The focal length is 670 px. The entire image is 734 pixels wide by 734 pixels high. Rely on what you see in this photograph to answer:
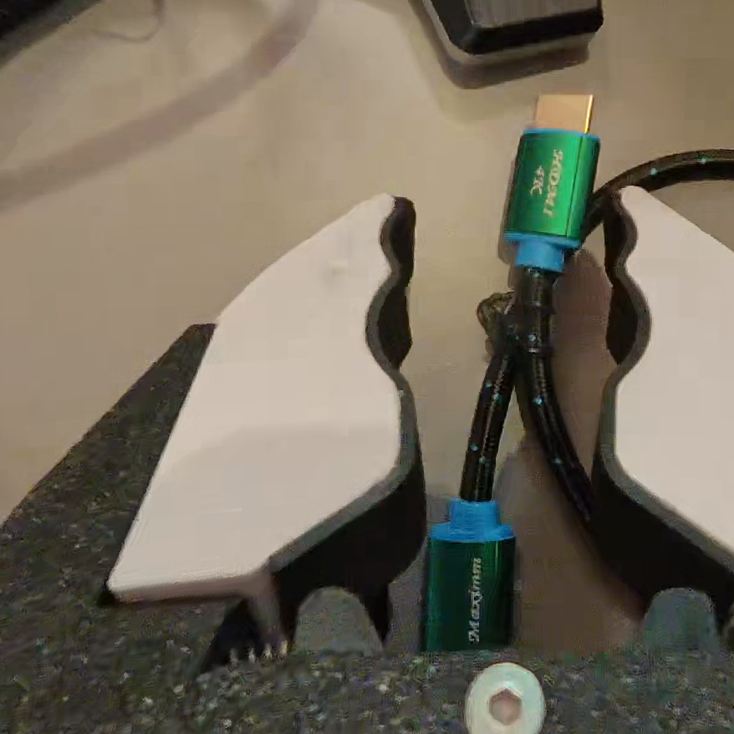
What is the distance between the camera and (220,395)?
0.292ft

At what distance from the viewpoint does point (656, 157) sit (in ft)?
0.523

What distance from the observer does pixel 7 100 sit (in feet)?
0.559

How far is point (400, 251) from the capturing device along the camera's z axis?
0.123m

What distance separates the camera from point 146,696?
0.064 meters
